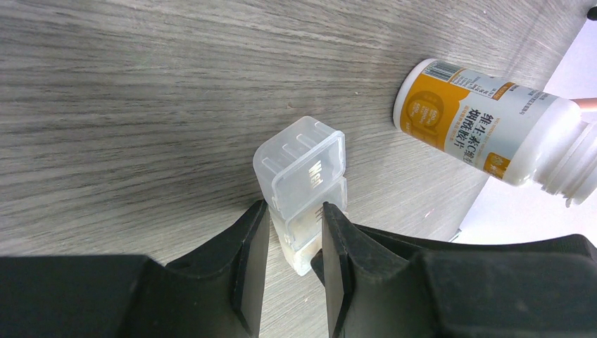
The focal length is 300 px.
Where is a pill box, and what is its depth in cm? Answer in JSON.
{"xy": [303, 158], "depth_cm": 11.9}
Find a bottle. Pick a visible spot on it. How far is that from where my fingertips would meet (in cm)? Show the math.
Where the fingertips would meet: at (291, 207), depth ≈ 14.9 cm
Bottle: at (493, 134), depth ≈ 15.3 cm
Forward = object depth - fingertip depth = 15.3 - 14.9 = 0.4 cm
Right of the fingertips ≈ 10.2 cm
Down from the fingertips ≈ -3.6 cm
Distance = sqrt(forward^2 + right^2 + down^2) = sqrt(0.4^2 + 10.2^2 + (-3.6)^2) = 10.8 cm
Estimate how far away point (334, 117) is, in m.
0.16
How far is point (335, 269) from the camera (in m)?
0.08
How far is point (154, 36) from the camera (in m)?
0.08
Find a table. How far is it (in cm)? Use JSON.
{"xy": [141, 84], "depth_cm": 8.7}
